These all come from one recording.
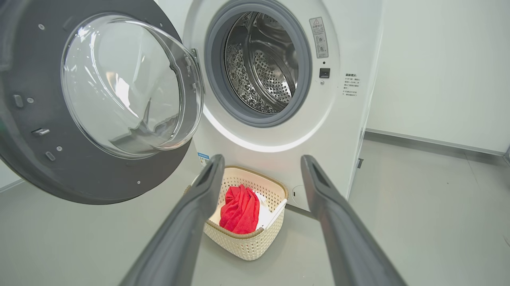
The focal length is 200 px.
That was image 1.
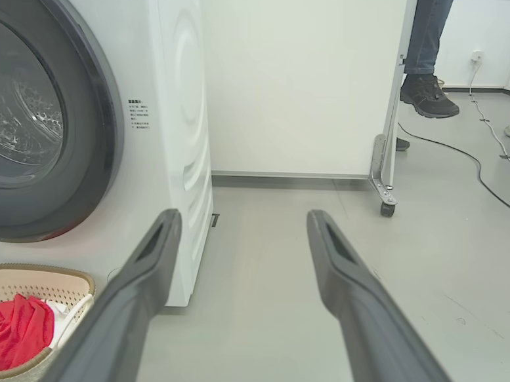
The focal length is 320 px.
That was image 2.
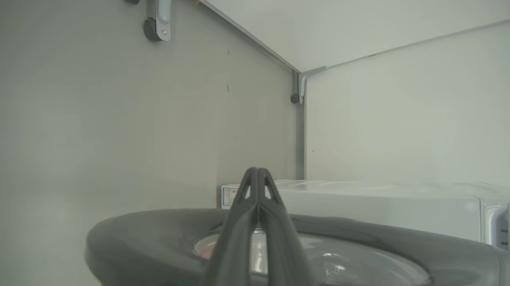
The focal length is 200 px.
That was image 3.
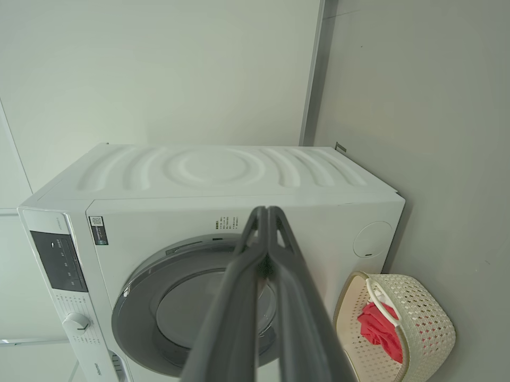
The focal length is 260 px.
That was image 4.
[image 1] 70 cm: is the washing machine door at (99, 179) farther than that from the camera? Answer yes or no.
no
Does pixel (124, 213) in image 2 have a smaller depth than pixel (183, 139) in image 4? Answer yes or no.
yes
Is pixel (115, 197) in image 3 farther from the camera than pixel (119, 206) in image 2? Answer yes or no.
no
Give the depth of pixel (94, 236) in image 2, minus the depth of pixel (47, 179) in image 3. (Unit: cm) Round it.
23 cm
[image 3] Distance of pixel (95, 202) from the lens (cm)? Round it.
40 cm
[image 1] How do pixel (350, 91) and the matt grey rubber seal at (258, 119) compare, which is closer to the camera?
pixel (350, 91)
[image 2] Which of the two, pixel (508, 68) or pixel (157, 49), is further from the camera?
pixel (508, 68)
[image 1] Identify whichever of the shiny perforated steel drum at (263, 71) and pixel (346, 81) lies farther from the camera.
the shiny perforated steel drum at (263, 71)
